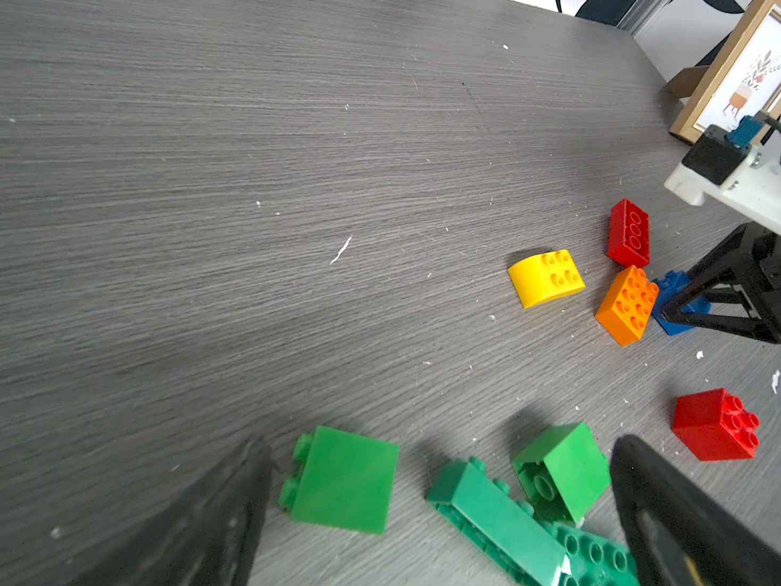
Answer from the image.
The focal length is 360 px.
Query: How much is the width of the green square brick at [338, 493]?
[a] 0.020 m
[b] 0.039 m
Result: b
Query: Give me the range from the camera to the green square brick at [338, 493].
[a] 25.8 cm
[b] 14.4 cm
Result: b
